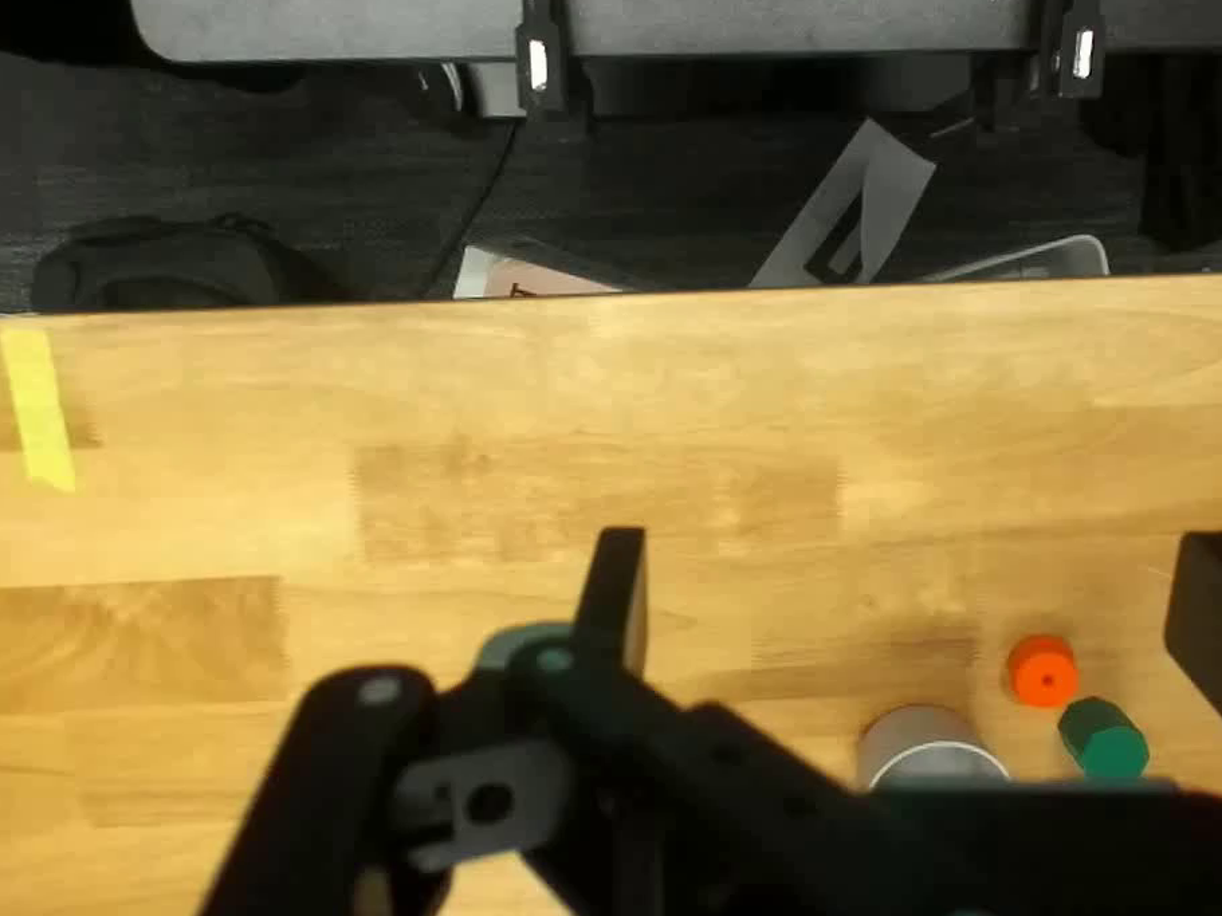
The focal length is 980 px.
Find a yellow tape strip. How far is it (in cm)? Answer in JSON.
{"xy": [39, 409], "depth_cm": 52.7}
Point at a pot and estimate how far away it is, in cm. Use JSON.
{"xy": [899, 739], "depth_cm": 54.2}
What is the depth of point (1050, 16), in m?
0.462
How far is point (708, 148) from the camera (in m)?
1.310
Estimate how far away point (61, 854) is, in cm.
58.4
